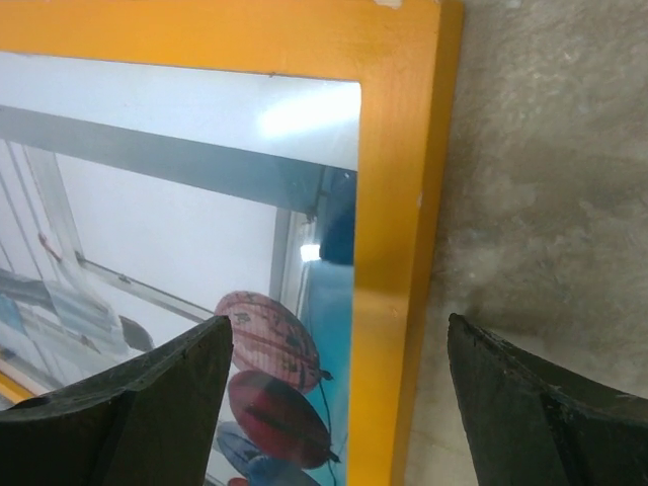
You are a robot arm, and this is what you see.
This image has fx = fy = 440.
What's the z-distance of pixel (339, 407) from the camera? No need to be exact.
Seen from the camera, pixel (339, 407) lies at a depth of 19 cm.
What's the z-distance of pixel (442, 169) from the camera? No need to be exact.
Seen from the camera, pixel (442, 169) lies at a depth of 13 cm.
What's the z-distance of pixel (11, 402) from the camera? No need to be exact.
Seen from the camera, pixel (11, 402) lies at a depth of 45 cm.
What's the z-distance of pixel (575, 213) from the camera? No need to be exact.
Seen from the camera, pixel (575, 213) lies at a depth of 12 cm.
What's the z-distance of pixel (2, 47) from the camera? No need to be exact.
Seen from the camera, pixel (2, 47) lies at a depth of 22 cm.
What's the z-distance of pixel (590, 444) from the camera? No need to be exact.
Seen from the camera, pixel (590, 444) lies at a depth of 6 cm.
